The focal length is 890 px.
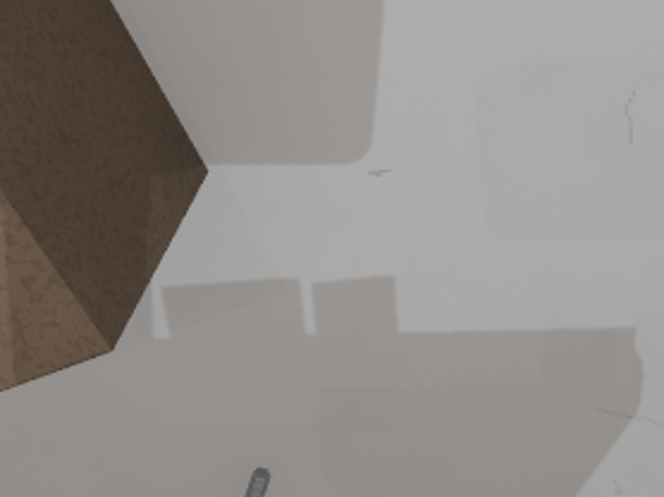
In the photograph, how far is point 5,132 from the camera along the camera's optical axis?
122mm

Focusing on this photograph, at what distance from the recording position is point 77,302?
124 millimetres

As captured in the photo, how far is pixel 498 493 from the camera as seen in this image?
216 mm

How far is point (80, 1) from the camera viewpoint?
15.4 centimetres

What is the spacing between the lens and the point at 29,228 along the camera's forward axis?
0.120 meters

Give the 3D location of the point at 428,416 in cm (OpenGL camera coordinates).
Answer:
(2.3, -3.9, -20.6)

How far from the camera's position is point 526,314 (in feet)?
0.624

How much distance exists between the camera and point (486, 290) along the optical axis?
188mm

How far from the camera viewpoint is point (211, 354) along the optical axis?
0.203 metres

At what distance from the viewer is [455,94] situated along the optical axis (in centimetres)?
16.7
